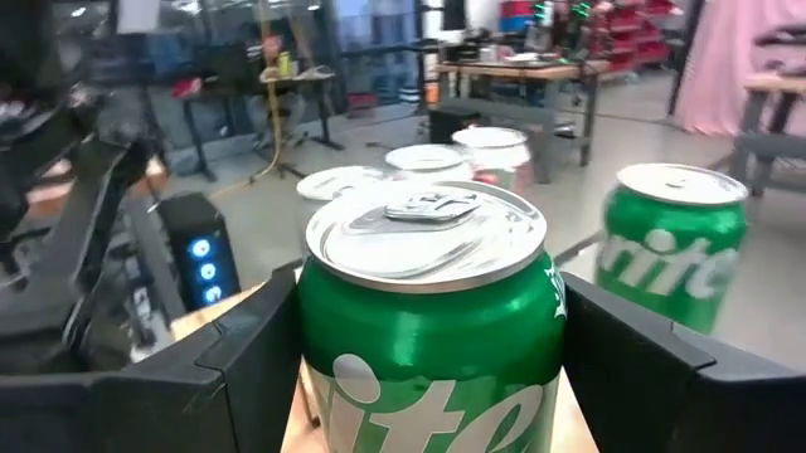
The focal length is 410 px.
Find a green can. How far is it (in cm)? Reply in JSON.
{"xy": [432, 288], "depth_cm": 7.2}
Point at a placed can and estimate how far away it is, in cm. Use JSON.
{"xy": [320, 186], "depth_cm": 24.2}
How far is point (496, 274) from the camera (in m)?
0.073
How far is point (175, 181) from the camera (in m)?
3.643
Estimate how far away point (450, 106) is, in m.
3.378
